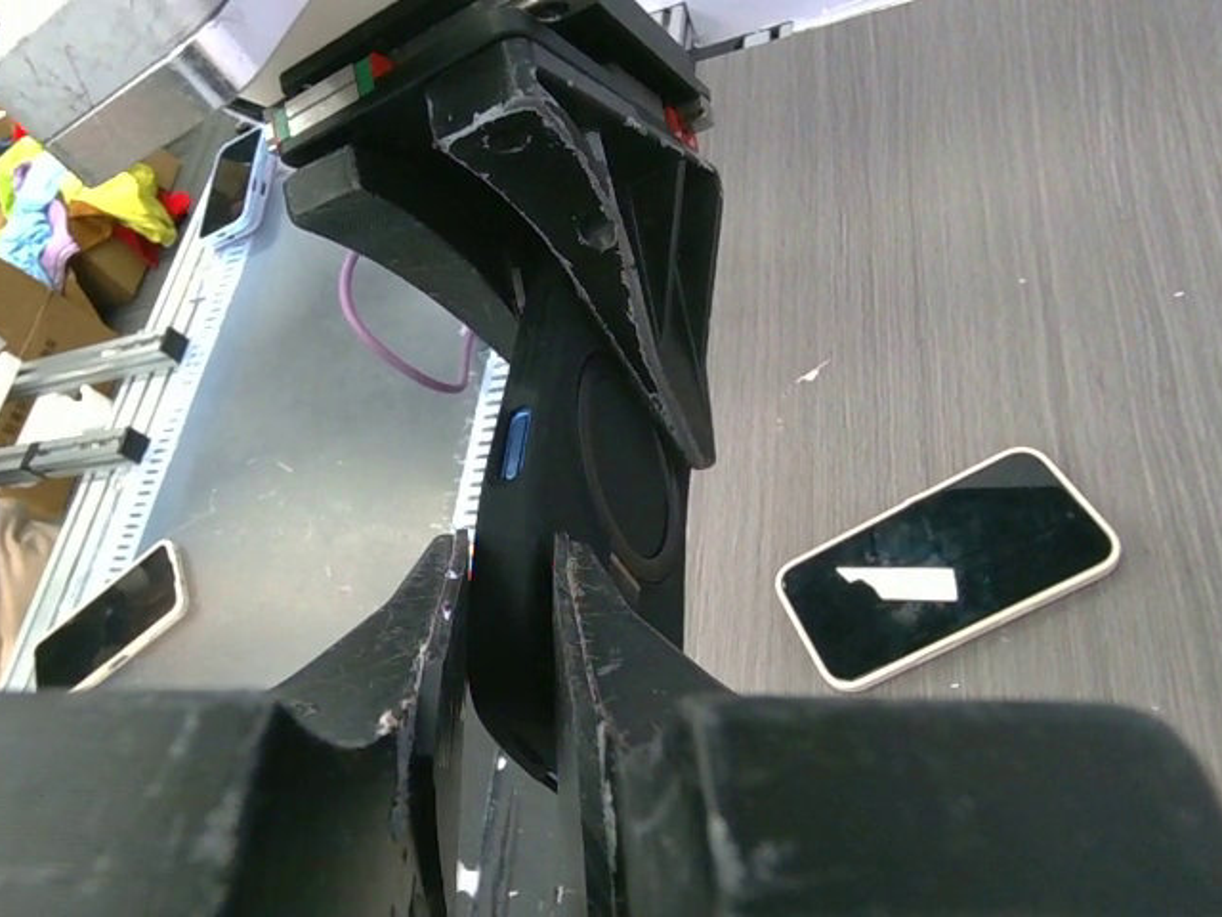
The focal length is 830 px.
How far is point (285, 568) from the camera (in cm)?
63.8
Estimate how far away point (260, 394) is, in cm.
75.0
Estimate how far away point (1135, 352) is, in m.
0.428
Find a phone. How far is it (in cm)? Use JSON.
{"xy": [999, 539], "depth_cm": 40.9}
